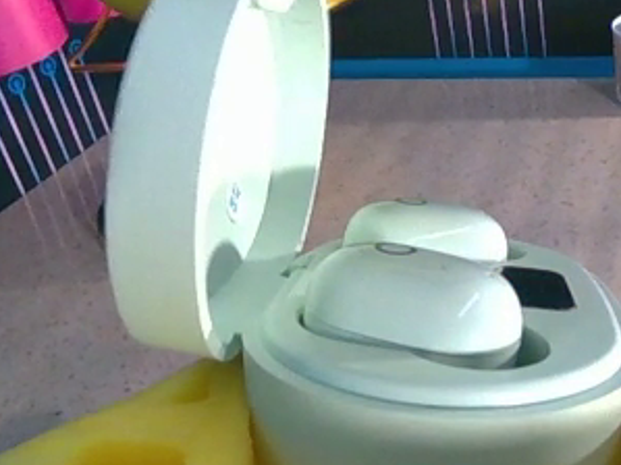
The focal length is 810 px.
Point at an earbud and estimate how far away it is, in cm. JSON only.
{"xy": [426, 302], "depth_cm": 7.2}
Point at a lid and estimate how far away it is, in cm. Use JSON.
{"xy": [248, 198], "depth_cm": 10.0}
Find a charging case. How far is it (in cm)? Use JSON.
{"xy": [414, 457], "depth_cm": 6.4}
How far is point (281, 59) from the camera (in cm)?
10.6
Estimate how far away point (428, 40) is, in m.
0.823
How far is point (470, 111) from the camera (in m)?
0.685
